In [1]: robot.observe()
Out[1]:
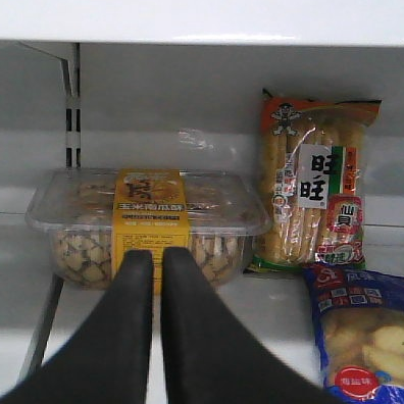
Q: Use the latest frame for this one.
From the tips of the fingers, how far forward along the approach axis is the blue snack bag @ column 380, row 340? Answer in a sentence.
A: Looking down the gripper's axis, the fingertips are behind the blue snack bag @ column 380, row 340 by 22.9 centimetres.
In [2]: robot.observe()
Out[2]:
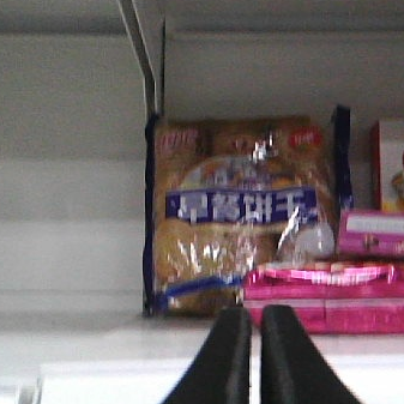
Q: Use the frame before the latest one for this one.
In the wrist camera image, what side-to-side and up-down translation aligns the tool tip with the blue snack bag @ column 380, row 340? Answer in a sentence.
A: To aim the arm at the blue snack bag @ column 380, row 340, jog it 18.5 centimetres right and 21.2 centimetres down.
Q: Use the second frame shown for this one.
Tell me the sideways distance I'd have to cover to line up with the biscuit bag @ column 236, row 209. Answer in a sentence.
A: To be in line with the biscuit bag @ column 236, row 209, the fingertips should slide 1.0 centimetres left.
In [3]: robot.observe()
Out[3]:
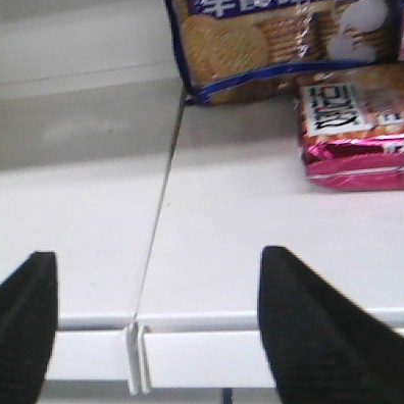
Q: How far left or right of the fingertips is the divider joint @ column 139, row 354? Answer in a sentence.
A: The lateral shift required before the jaws line up with the divider joint @ column 139, row 354 is 0.7 centimetres left.
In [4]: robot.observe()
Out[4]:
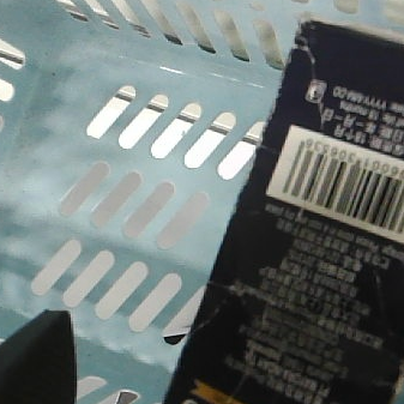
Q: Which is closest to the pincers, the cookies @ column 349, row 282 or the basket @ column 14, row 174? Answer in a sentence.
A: From the fingertips, the nearer of the cookies @ column 349, row 282 and the basket @ column 14, row 174 is the cookies.
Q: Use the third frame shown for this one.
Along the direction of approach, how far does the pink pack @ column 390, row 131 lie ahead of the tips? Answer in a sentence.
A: The forward distance from the fingertips along the gripper's pointing direction to the pink pack @ column 390, row 131 is 16.6 centimetres.
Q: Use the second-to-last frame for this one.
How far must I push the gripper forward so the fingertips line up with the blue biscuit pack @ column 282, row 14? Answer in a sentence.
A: Moving straight along its axis, the tool tip reaches the level of the blue biscuit pack @ column 282, row 14 after 32.1 centimetres.
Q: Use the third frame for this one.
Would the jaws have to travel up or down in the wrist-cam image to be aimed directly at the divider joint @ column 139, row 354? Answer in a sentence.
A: In image space, the end effector points at the divider joint @ column 139, row 354 after moving down.
